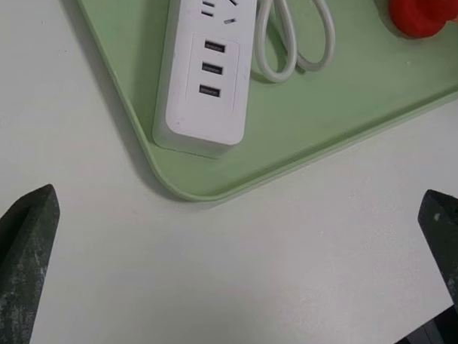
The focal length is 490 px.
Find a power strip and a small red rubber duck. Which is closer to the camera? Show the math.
Power strip: pixel (208, 47), depth ≈ 28.2 cm
Small red rubber duck: pixel (429, 4), depth ≈ 34.8 cm
Compare the depths: 28.2 < 34.8
Closer to the camera: power strip
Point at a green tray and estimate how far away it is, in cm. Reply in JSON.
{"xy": [392, 76], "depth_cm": 36.3}
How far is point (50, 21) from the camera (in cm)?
28.8
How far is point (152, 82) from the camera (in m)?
0.301
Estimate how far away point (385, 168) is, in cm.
35.4
